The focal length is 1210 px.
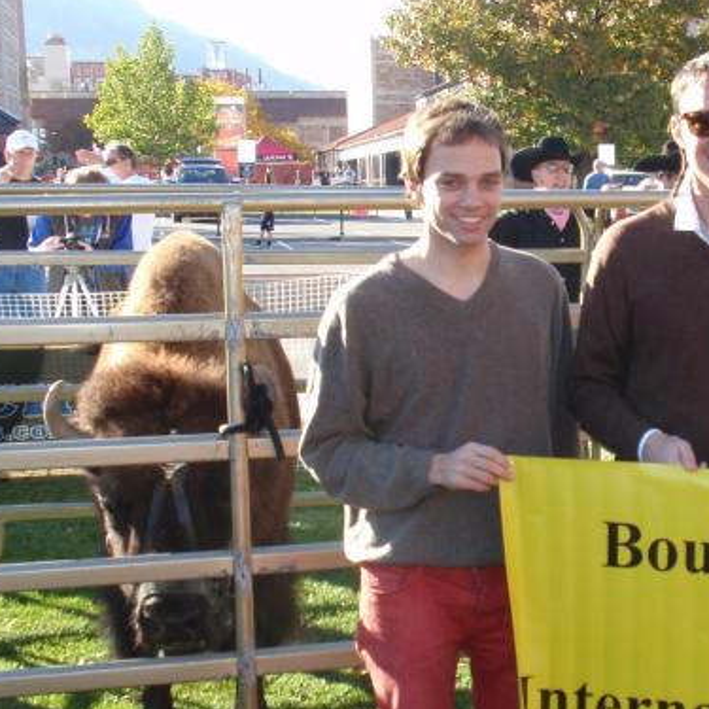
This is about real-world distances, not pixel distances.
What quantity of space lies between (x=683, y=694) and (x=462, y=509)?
71cm

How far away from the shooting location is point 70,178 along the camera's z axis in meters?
9.71

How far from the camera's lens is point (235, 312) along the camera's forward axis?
147 inches

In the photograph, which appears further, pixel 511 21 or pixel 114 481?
pixel 511 21

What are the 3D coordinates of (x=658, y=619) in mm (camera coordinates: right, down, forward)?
(738, 642, 2918)

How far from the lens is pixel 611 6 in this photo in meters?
30.5

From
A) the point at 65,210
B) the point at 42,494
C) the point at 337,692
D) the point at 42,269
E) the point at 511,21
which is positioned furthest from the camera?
the point at 511,21

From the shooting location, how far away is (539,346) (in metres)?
2.90

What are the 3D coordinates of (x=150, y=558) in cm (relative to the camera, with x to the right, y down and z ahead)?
(-63, 63, 374)

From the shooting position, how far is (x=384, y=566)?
2.87 m

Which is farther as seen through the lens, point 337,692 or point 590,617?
point 337,692

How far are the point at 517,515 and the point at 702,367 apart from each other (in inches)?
21.7

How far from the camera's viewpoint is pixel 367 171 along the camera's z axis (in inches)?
2857

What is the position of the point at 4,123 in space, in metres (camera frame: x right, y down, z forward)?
(-6.48, -4.27, 22.57)

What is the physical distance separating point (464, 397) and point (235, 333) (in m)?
1.11

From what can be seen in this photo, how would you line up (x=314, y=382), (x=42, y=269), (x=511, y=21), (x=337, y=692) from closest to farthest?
(x=314, y=382), (x=337, y=692), (x=42, y=269), (x=511, y=21)

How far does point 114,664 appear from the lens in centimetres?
376

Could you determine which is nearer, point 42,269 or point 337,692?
point 337,692

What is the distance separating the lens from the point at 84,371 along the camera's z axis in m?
7.84

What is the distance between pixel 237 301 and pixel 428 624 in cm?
132

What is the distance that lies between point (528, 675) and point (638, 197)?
1806 mm

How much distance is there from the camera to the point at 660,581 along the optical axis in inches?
114

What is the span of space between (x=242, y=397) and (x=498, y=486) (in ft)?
3.79
